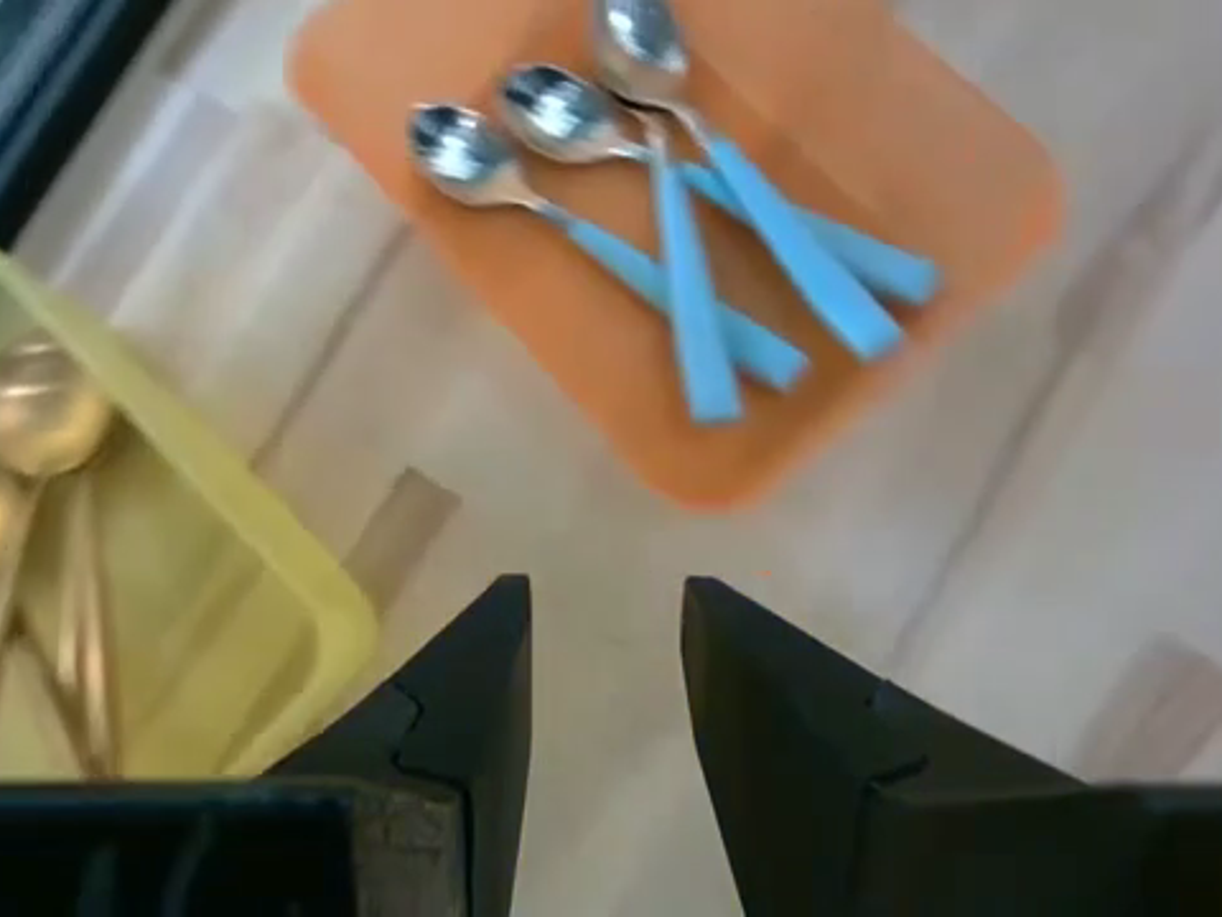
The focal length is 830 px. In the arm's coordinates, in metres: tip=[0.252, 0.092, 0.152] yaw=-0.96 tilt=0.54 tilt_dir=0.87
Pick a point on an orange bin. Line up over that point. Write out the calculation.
Orange bin: at (874, 136)
Spot straight below the gripper: (645, 609)
Gap right in the image ≈ 0.079 m
Gap up in the image ≈ 0.153 m
Image right, in the arm's axes = (cos(yaw), sin(yaw)) = (cos(-0.96), sin(-0.96)) = (0.574, -0.819)
Image up, in the arm's axes = (-sin(yaw), cos(yaw)) = (0.819, 0.574)
Move = gap right × image right + gap up × image up = 0.079 × (0.574, -0.819) + 0.153 × (0.819, 0.574) = (0.171, 0.023) m
Goal = tip + move = (0.252, 0.092) + (0.171, 0.023) = (0.423, 0.115) m
Length of the move = √(0.171² + 0.023²) = 0.173 m
Already lined up (within 0.02 m)? 0.173 ≥ 0.02, so no
